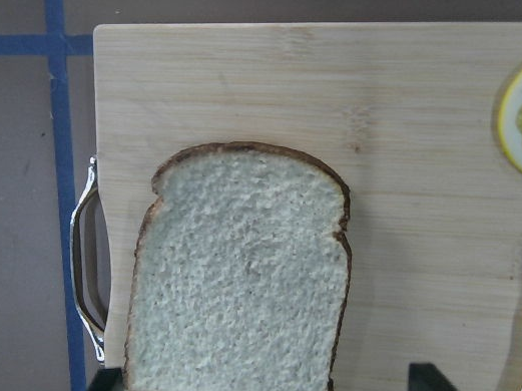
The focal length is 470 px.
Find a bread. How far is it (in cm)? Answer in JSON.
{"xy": [242, 253], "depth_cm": 21.2}
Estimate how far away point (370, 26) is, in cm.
19.9
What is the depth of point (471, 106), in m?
0.200
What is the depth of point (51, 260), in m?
0.258
